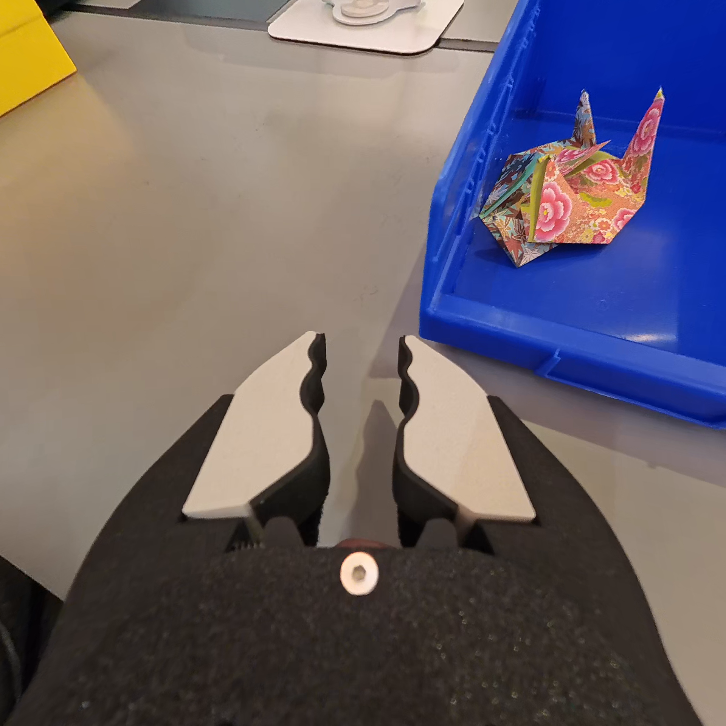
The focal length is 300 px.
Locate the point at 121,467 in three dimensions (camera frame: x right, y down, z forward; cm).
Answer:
(-14.3, 6.2, 18.0)

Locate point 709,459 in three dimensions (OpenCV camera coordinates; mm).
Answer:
(179, 50, 157)

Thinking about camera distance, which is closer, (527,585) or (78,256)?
(527,585)

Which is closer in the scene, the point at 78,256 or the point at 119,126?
the point at 78,256

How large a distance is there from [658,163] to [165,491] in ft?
1.258

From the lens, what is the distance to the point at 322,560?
2.00 inches

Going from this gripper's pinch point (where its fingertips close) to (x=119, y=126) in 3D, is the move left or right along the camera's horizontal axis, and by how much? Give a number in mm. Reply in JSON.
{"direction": "left", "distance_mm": 268}

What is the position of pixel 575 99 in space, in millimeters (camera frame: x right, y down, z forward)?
(189, -234, 270)

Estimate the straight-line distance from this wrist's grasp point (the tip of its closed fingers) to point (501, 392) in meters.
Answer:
0.096

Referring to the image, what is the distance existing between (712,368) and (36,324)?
1.329 ft

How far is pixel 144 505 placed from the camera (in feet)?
0.204

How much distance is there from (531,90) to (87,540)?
46.9 cm

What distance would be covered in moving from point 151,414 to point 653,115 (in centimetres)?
39.7

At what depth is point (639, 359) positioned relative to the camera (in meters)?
0.131

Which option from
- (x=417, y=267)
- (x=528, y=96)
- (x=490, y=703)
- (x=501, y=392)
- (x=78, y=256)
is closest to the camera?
(x=490, y=703)

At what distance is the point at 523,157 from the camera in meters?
0.237

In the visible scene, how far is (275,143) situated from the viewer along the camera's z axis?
11.90 inches

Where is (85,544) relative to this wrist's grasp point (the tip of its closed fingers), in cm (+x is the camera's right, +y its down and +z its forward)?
(-14.9, 10.8, 2.1)

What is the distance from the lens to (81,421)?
0.637ft

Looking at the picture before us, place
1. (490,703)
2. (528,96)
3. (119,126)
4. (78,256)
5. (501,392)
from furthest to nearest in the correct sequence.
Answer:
(119,126)
(528,96)
(78,256)
(501,392)
(490,703)

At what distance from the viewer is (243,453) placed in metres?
0.073

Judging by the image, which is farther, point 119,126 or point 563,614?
point 119,126

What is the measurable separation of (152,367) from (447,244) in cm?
20.2

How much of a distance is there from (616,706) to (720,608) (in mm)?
170

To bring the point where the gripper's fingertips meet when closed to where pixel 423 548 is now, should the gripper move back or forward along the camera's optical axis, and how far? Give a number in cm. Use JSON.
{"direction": "back", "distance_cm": 8.6}

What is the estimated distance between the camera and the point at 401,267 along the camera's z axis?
0.742 ft

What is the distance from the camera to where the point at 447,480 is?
0.068 metres
